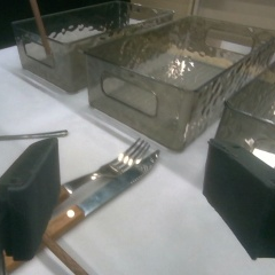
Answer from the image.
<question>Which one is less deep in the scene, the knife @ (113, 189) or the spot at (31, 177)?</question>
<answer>The spot at (31, 177) is nearer the lens.</answer>
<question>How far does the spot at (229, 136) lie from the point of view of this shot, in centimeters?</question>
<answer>Its depth is about 22.5 centimeters.</answer>
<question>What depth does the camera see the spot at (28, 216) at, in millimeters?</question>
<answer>Approximately 65 millimeters.</answer>
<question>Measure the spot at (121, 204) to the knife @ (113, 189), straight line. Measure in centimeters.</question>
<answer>roughly 1.5 centimeters</answer>
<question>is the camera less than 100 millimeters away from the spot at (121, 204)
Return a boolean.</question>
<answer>false</answer>
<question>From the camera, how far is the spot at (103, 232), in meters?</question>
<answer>The depth is 0.199 meters.</answer>
